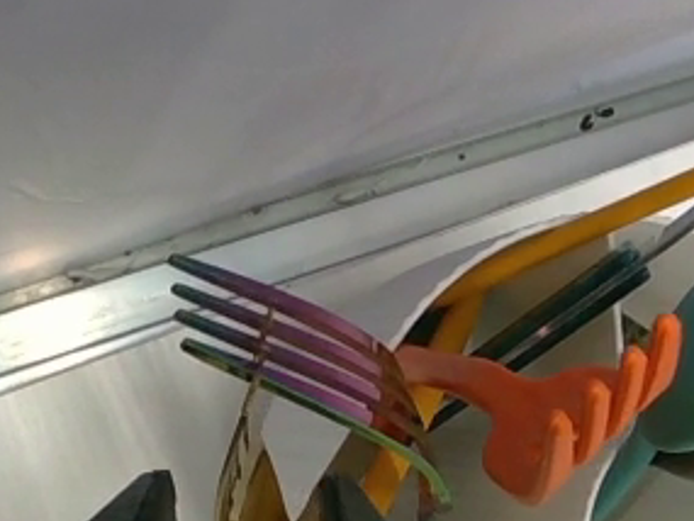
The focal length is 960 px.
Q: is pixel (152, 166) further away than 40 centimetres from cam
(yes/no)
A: No.
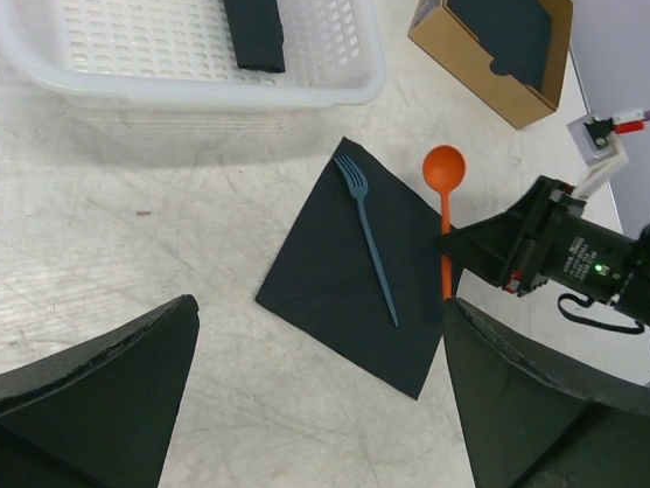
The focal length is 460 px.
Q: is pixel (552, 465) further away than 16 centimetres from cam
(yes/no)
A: No.
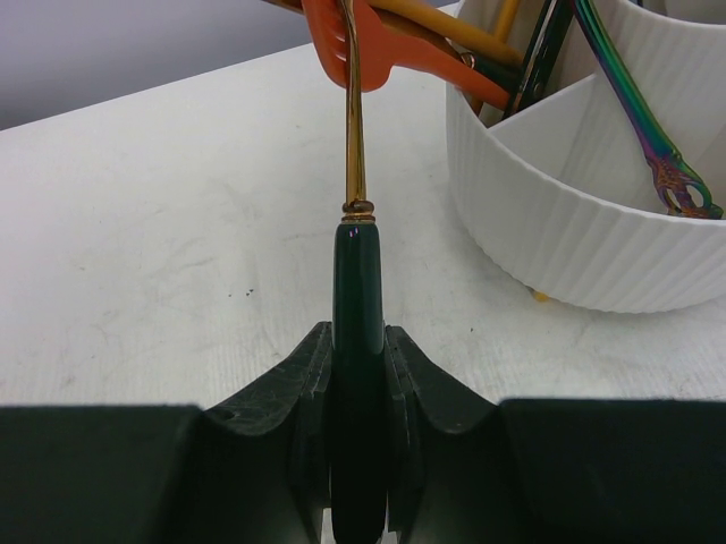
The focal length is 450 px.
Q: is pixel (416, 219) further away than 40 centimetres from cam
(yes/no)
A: No.
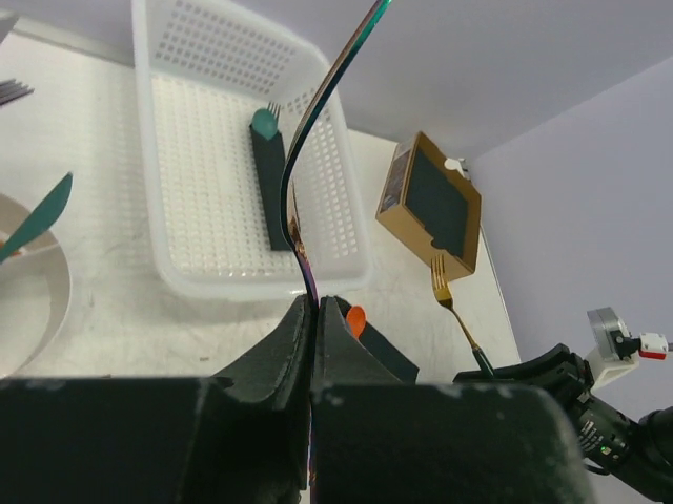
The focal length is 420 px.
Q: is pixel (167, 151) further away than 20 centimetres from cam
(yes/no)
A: Yes.
